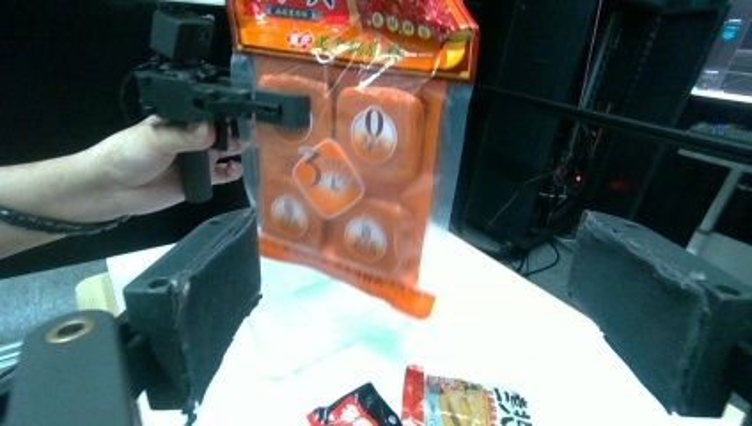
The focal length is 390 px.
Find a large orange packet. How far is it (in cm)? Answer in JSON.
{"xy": [352, 178], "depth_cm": 27.9}
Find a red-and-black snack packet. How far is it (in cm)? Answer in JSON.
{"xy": [360, 409], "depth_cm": 36.2}
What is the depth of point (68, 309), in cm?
130.6
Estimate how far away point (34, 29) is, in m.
0.817
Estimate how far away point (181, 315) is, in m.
0.064
